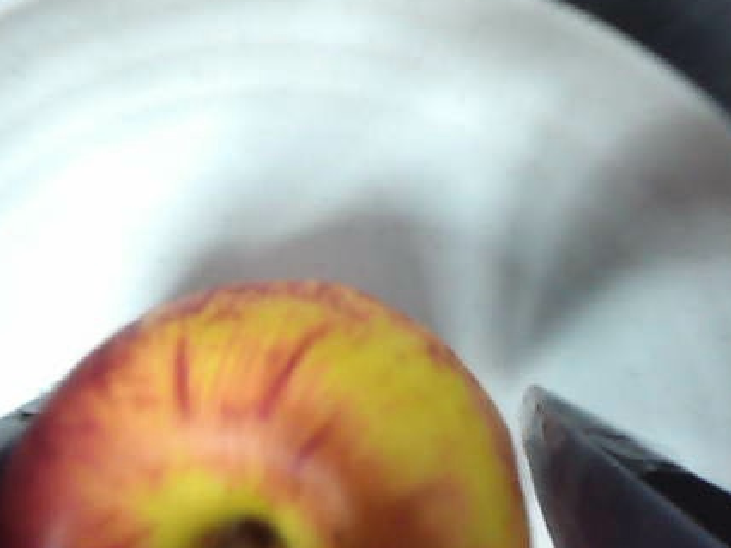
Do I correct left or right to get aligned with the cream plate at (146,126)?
Left.
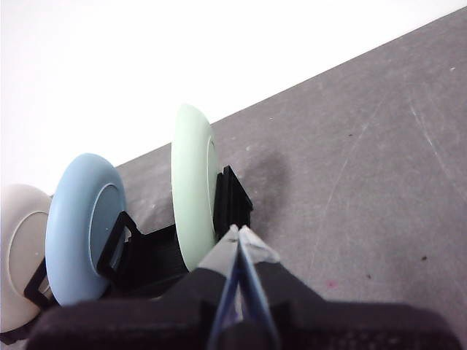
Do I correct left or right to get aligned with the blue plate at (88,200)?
Left.
